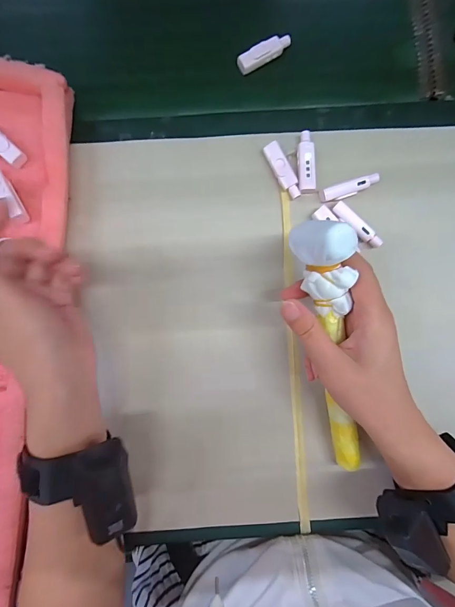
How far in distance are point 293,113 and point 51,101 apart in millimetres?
229

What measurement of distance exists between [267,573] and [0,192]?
406mm

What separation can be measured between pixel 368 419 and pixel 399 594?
0.159 metres

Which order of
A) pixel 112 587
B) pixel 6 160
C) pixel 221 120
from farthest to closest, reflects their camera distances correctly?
pixel 221 120, pixel 6 160, pixel 112 587

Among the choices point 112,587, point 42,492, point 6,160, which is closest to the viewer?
point 42,492

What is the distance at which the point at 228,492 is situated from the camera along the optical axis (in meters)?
0.312

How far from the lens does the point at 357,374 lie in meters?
0.231

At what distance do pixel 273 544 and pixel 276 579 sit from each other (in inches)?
1.03

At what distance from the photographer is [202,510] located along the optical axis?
1.012 feet

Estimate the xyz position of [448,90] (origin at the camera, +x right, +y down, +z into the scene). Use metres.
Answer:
(0.234, -0.224, 0.342)

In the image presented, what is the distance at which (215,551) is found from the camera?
32.7 centimetres

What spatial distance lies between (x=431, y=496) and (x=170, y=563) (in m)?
0.281

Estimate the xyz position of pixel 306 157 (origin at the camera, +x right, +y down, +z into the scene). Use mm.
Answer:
(76, -139, 310)

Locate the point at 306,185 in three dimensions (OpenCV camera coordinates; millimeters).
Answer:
(75, -112, 310)

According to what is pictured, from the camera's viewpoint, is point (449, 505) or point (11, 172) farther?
point (11, 172)

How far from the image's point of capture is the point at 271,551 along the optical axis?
0.285 meters

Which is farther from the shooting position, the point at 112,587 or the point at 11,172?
the point at 11,172

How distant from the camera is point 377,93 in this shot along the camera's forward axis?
34.9cm

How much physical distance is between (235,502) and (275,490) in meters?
0.041

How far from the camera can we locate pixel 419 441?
236 millimetres

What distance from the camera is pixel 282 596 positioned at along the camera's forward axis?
263 mm

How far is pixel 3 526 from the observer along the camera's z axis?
27.0 cm
